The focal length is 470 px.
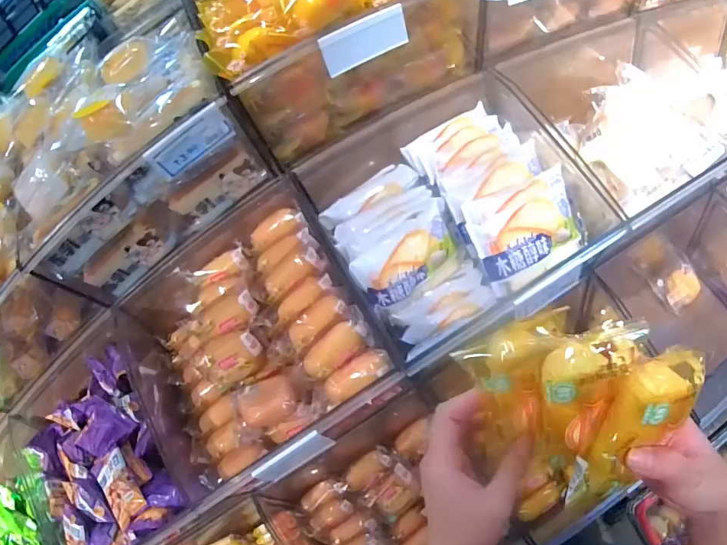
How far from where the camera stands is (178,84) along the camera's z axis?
430 mm

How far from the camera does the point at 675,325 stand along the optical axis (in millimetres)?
772

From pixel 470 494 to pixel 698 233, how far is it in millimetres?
805

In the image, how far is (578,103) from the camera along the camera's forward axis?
0.73 meters

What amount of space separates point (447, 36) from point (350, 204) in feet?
0.81

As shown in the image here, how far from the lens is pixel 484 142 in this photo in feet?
1.98

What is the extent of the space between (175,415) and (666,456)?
0.59m

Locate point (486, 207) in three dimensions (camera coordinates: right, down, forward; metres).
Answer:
(0.141, -0.078, 0.534)

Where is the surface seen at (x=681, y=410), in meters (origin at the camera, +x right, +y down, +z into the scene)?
(0.163, 0.071, 0.196)

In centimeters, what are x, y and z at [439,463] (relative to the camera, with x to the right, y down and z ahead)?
(4.3, 11.7, 27.0)

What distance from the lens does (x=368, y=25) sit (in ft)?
1.42

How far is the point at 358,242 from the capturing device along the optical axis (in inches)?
22.02

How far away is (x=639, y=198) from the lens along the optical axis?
1.784 ft

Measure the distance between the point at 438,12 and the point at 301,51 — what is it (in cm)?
16.5

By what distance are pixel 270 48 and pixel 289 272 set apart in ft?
0.85

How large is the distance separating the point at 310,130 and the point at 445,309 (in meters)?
0.28

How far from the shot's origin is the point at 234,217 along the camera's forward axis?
2.043 ft

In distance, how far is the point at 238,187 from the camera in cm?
58.0
